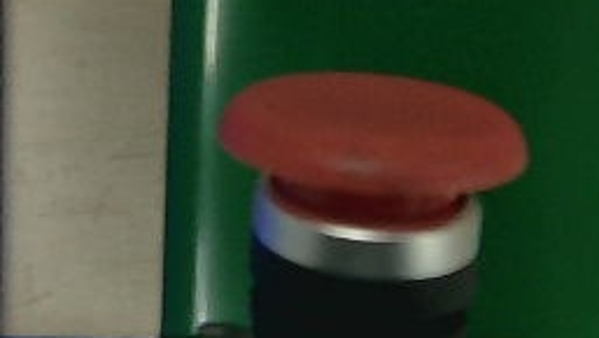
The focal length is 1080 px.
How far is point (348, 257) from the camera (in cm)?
12.9
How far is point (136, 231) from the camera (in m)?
0.36
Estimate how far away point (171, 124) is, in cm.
29.0
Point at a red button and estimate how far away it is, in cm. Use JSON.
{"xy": [362, 150], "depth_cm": 13.2}
